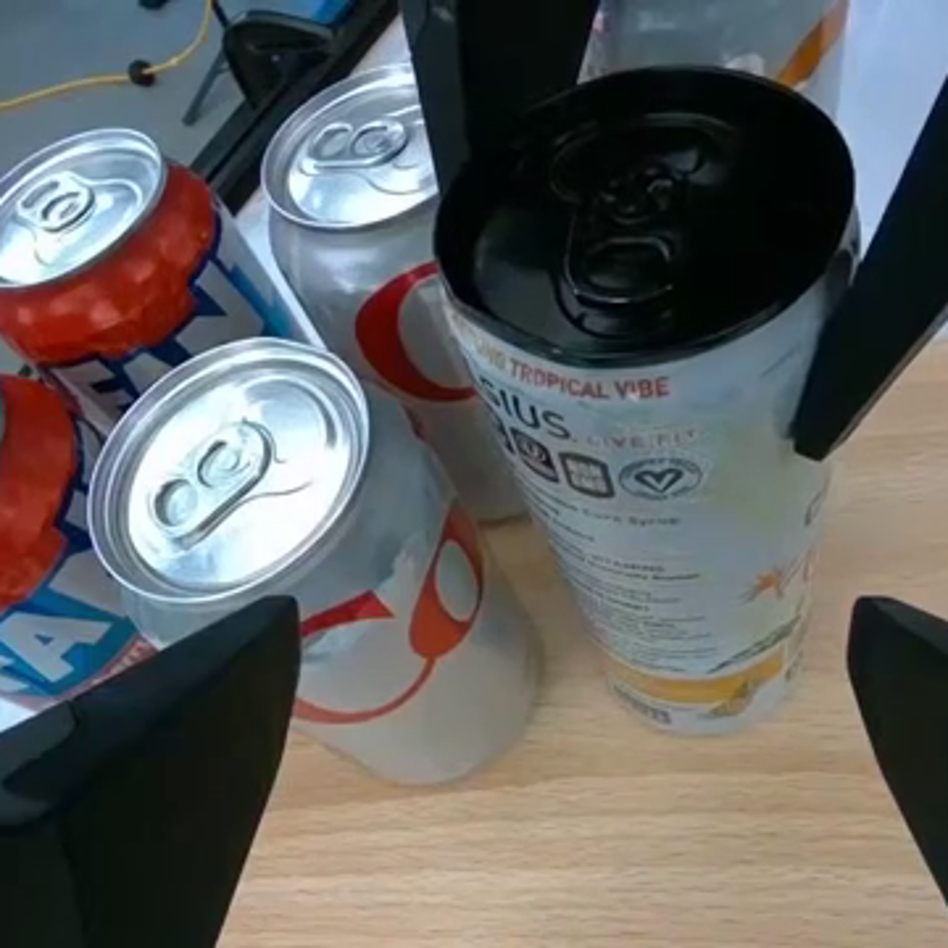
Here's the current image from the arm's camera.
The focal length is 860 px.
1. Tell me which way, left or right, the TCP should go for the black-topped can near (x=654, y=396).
right
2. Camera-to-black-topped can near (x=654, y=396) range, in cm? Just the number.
10.4
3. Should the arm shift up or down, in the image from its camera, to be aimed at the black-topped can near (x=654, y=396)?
up
